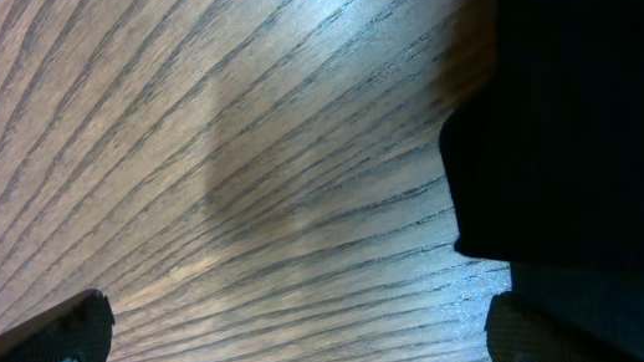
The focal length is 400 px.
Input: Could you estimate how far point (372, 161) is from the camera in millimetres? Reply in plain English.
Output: It's 111 mm away.
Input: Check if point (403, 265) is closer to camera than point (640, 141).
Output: No.
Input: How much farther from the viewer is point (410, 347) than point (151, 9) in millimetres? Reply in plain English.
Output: by 30 mm
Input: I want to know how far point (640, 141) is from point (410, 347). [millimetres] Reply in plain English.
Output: About 90 mm.
